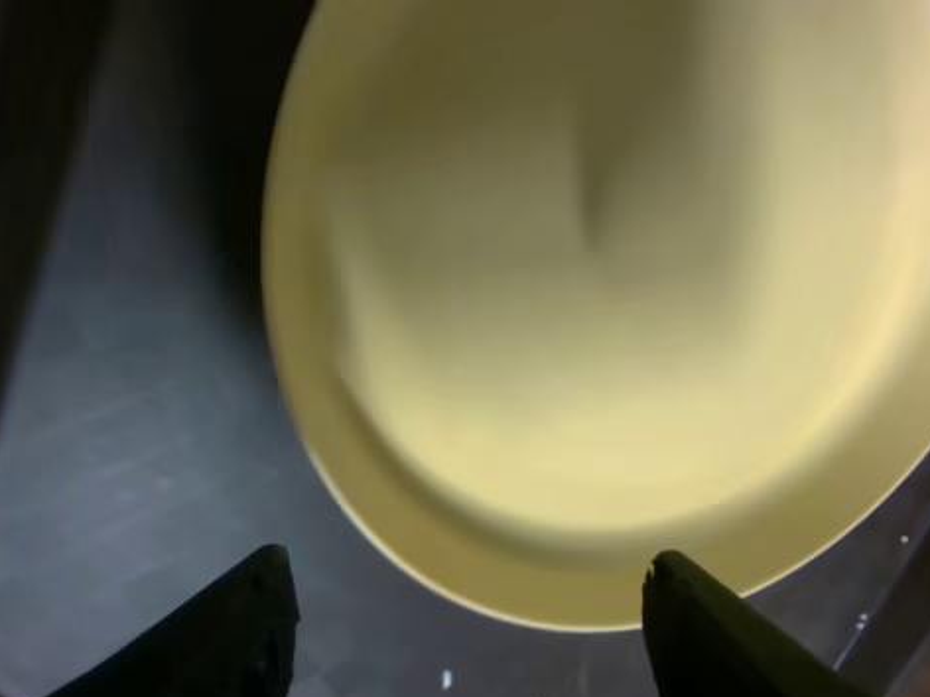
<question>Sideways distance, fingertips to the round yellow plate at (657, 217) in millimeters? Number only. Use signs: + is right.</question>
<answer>43</answer>
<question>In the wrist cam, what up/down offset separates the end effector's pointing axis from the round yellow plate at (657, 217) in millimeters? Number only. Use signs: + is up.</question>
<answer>36</answer>
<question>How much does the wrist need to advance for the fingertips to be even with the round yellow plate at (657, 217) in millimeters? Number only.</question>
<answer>74</answer>
